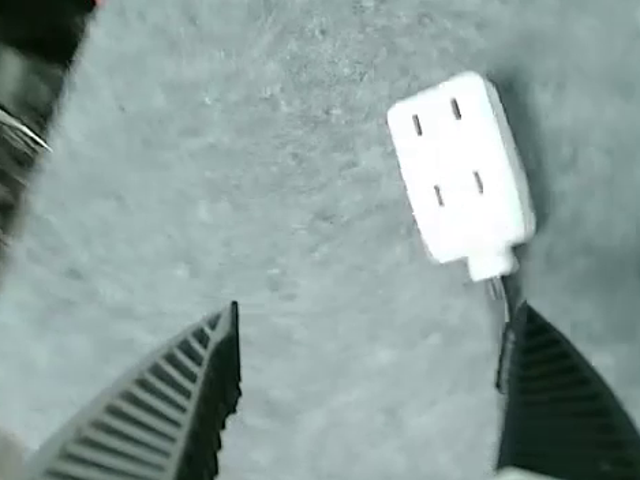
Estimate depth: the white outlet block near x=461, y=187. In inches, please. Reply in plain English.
Seen from the camera, the white outlet block near x=461, y=187 lies at a depth of 7.0 inches.

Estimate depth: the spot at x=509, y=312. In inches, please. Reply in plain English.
Seen from the camera, the spot at x=509, y=312 lies at a depth of 7.3 inches.

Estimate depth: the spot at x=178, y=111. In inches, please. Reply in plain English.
Seen from the camera, the spot at x=178, y=111 lies at a depth of 10.3 inches.

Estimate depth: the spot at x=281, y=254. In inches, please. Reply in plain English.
Seen from the camera, the spot at x=281, y=254 lies at a depth of 9.0 inches.

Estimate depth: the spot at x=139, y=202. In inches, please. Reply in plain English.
Seen from the camera, the spot at x=139, y=202 lies at a depth of 10.6 inches.

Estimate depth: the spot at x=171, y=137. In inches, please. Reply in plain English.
Seen from the camera, the spot at x=171, y=137 lies at a depth of 10.4 inches.

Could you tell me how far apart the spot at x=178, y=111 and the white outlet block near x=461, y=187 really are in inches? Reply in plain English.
distance from the spot at x=178, y=111 to the white outlet block near x=461, y=187 is roughly 5.5 inches

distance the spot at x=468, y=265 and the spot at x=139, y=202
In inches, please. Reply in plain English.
Going straight from the spot at x=468, y=265 to the spot at x=139, y=202 covers 6.0 inches.

